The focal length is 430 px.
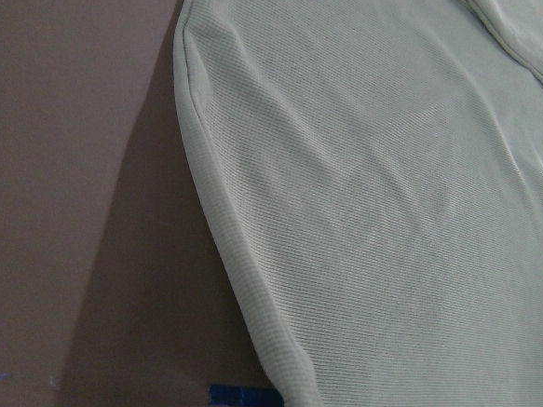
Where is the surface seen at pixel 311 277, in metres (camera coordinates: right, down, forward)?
(0.024, 0.044, 0.257)

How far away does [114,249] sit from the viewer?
0.663 feet

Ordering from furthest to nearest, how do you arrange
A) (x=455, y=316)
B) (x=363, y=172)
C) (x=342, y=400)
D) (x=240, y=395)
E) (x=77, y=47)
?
1. (x=455, y=316)
2. (x=363, y=172)
3. (x=342, y=400)
4. (x=240, y=395)
5. (x=77, y=47)

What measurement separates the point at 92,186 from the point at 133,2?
97mm

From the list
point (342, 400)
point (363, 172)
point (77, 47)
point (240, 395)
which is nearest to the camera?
point (77, 47)

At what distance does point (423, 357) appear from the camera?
29.9cm

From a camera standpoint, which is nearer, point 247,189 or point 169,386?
point 169,386

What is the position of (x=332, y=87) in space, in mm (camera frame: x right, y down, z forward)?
(40, -76, 284)

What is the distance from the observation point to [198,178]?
0.710ft

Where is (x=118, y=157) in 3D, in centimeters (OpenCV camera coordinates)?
(-7.3, -2.2, 20.8)

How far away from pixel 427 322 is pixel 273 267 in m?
0.134

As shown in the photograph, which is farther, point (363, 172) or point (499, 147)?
point (499, 147)

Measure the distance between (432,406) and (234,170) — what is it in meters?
0.215

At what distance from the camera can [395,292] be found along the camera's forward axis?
0.292 meters

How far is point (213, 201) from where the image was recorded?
0.210 metres

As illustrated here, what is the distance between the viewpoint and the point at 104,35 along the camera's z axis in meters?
0.212

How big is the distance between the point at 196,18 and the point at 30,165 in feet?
0.381

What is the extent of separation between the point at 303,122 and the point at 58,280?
0.160 m

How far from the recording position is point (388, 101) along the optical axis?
31.1 cm

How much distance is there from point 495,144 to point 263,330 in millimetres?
298

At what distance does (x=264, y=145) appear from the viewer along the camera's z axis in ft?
0.827

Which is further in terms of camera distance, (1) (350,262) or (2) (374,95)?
(2) (374,95)

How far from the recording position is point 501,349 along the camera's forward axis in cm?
34.8
